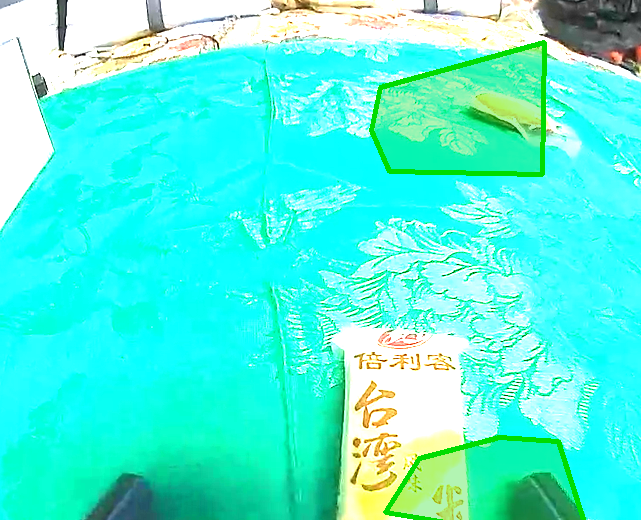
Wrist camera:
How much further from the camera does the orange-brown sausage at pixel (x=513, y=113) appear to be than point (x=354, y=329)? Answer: Roughly 4.6 inches farther from the camera.
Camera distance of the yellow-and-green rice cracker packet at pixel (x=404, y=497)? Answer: Its depth is about 3.4 inches.
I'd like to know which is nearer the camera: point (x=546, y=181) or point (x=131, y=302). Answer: Point (x=131, y=302).
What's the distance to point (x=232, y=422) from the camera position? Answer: 4.7 inches.
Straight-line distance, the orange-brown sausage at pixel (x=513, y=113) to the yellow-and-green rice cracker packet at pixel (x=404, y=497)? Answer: 10.1 inches or so.
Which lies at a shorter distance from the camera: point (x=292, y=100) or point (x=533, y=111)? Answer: Should be point (x=533, y=111).
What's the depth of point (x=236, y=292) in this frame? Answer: Point (x=236, y=292) sits about 6.3 inches away.
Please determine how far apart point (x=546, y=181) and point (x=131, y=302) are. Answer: Roughly 8.6 inches.
